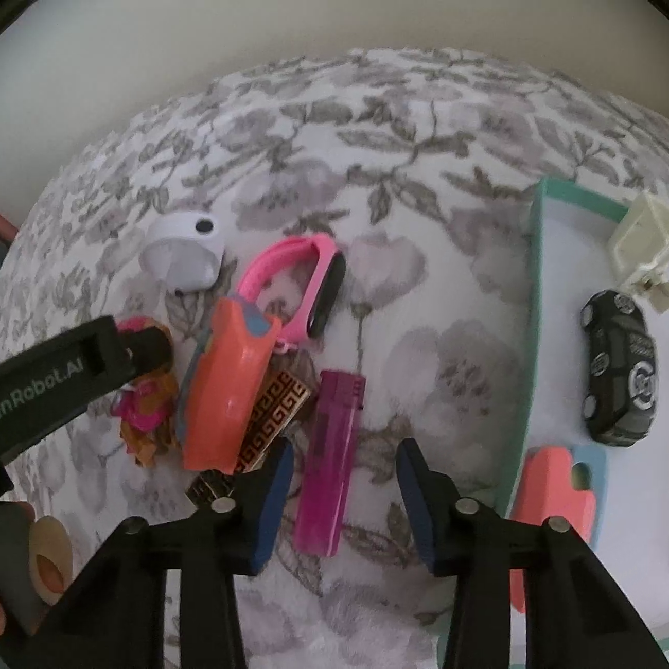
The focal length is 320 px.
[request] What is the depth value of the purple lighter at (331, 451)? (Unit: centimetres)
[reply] 12.8 centimetres
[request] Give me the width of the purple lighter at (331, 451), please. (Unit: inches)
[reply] 0.8 inches
